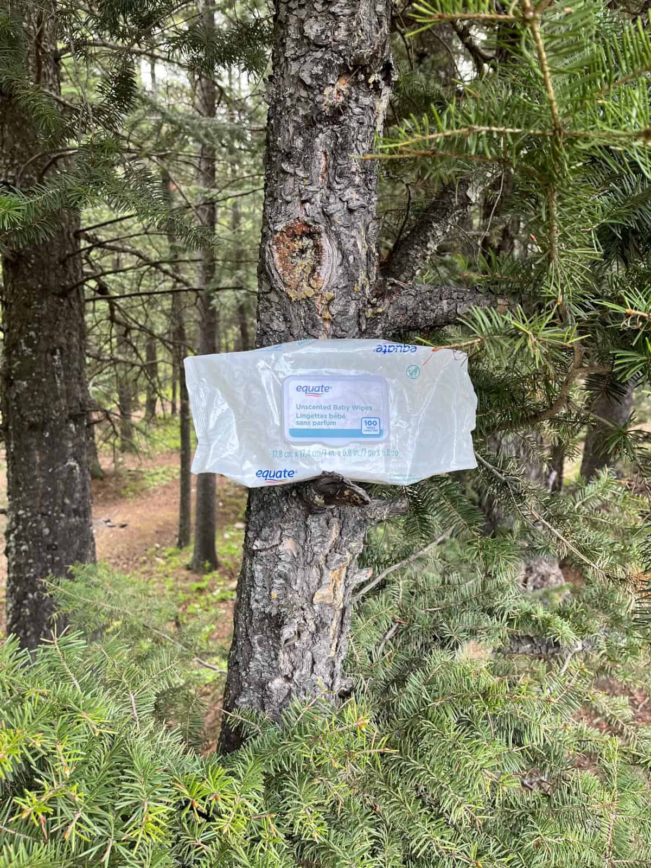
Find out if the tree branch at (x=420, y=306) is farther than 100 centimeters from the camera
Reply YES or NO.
NO.

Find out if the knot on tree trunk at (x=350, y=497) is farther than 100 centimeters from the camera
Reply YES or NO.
NO.

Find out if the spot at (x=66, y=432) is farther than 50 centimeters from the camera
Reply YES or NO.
YES.

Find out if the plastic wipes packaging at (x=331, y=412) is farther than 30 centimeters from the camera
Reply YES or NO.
YES.

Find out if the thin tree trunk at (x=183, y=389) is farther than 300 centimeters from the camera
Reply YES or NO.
NO.

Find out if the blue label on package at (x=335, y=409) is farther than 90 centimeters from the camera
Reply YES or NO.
NO.

